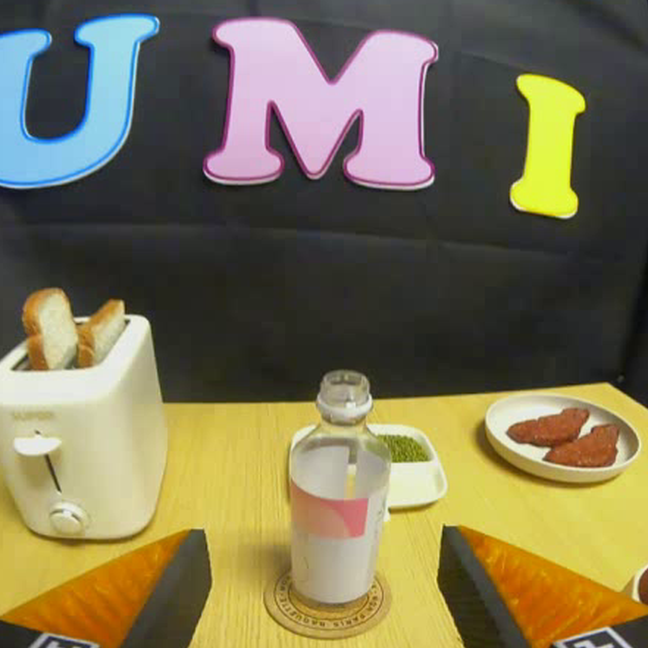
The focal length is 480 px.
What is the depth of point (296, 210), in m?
0.669
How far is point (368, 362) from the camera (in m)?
0.773
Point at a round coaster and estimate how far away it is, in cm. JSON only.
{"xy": [328, 617], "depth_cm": 28.1}
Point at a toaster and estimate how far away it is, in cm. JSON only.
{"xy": [74, 432], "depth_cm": 29.7}
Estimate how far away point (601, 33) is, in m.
0.710
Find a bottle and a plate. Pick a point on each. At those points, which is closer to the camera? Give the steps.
Bottle: pixel (338, 495), depth ≈ 23.8 cm
Plate: pixel (513, 448), depth ≈ 47.4 cm
Comparison: 23.8 < 47.4
Closer to the camera: bottle
